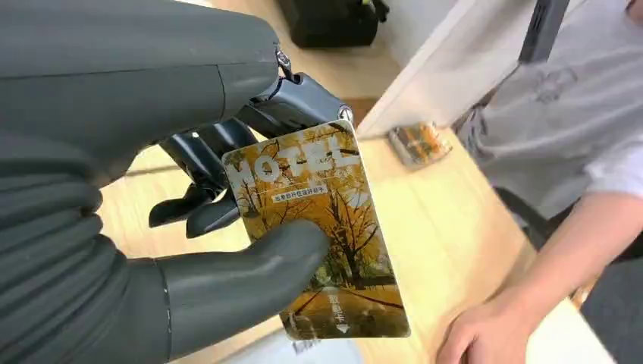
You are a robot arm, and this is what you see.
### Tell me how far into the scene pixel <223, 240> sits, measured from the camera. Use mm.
278 mm

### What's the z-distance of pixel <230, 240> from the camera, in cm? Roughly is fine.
28 cm

